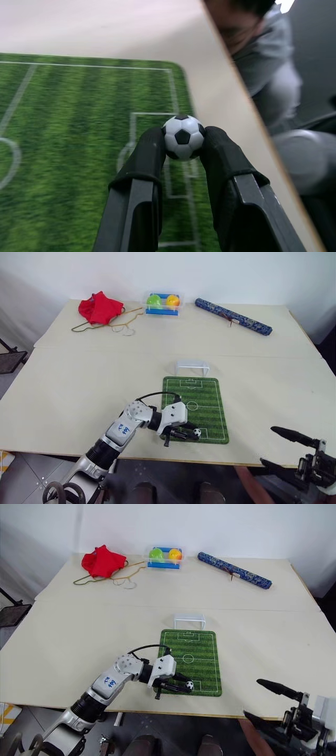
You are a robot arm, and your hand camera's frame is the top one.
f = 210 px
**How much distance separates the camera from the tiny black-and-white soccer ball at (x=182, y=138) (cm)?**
9 centimetres

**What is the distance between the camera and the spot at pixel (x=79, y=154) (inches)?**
5 inches

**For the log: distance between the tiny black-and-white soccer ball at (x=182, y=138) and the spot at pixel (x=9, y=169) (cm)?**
9 centimetres

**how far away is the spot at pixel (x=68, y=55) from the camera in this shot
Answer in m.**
0.17 metres

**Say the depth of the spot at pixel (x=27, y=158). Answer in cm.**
11 centimetres

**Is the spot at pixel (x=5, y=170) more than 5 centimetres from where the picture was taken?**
yes

